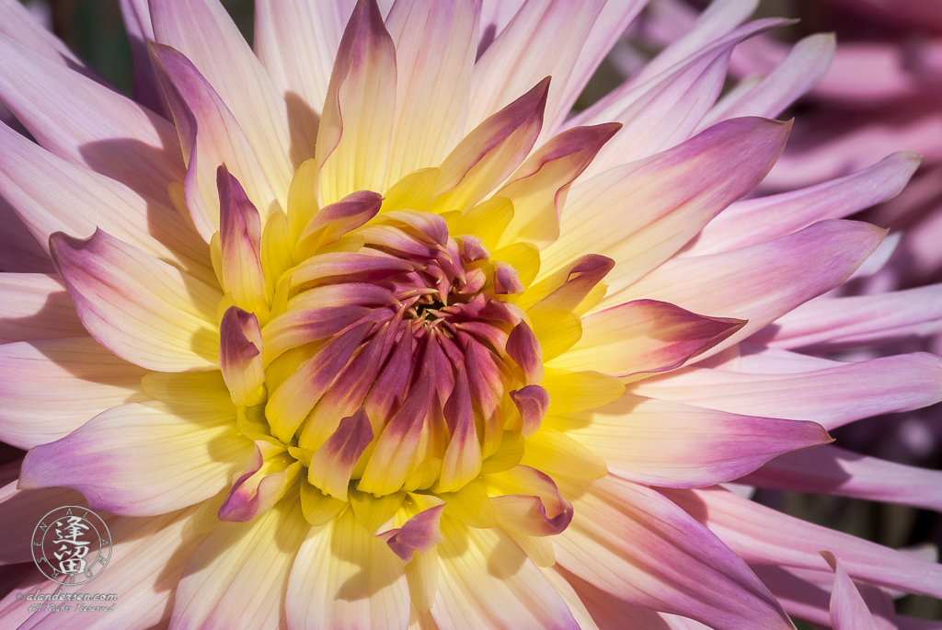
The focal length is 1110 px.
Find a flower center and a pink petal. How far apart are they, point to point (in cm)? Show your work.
Flower center: pixel (380, 357), depth ≈ 15.7 cm
Pink petal: pixel (682, 440), depth ≈ 16.2 cm
Difference in the image plane ≈ 4.5 cm
Depth difference = 16.2 − 15.7 = 0.5 cm
Total distance = √(difference in the image plane² + depth difference²) = √(4.5² + 0.5²) = 4.5 cm
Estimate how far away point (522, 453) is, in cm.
16.0
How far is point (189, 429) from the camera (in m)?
0.155
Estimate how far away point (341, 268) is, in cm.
15.8
